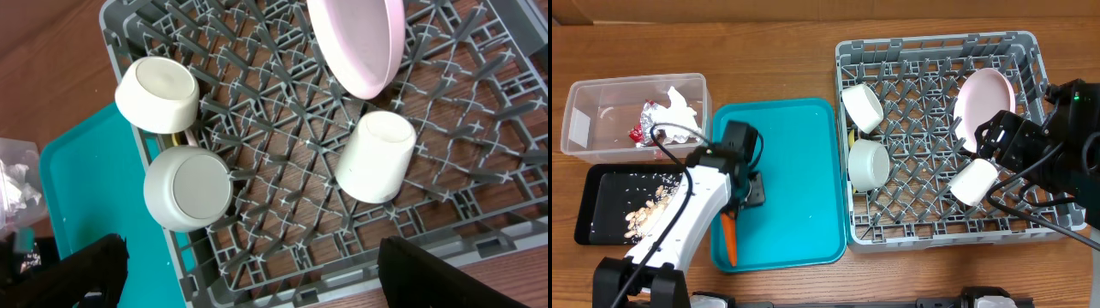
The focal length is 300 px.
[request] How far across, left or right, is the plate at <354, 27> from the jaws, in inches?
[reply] 4.5 right
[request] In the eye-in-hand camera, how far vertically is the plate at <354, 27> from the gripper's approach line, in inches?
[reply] 1.9 up
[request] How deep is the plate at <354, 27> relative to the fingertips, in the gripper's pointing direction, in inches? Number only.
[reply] 11.3
